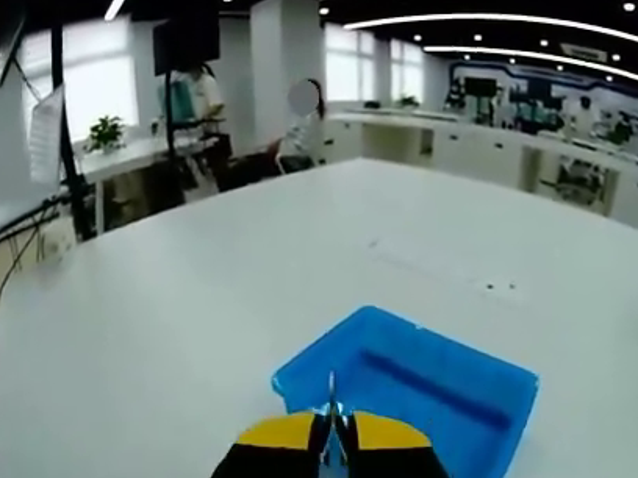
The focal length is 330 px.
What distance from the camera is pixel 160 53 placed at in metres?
1.58

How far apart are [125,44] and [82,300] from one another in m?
4.41

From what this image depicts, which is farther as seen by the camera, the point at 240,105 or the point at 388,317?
the point at 240,105

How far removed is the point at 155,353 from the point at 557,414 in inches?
15.63

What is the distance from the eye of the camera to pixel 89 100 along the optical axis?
3127 millimetres

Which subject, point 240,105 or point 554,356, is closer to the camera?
point 554,356

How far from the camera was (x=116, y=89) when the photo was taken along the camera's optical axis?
10.979ft

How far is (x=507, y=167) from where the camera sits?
2.16m

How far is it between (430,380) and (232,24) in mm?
5200

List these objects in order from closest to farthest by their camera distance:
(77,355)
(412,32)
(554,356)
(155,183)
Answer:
1. (554,356)
2. (77,355)
3. (155,183)
4. (412,32)

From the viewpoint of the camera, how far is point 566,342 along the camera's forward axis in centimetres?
28.0

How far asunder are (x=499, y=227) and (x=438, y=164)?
2216mm

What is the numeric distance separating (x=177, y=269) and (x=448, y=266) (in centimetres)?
40.2

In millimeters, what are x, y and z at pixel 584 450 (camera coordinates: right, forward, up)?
(216, 161, -171)

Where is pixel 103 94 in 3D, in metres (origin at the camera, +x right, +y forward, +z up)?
(-2.711, 3.239, 1.848)

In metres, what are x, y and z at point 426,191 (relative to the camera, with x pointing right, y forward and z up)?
(0.265, 0.788, 0.120)

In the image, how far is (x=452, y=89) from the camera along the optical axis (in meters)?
5.38

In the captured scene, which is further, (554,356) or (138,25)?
(138,25)

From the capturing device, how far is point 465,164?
7.961 feet

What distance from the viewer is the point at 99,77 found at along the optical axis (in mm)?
3110

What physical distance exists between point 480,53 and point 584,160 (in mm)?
4139

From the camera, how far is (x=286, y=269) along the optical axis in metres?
0.46

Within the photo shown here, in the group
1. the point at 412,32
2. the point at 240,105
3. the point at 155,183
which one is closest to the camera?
the point at 155,183
